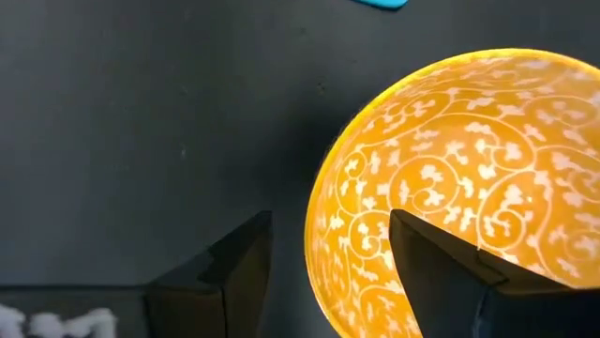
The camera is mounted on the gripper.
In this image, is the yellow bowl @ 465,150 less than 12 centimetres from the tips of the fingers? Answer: Yes.
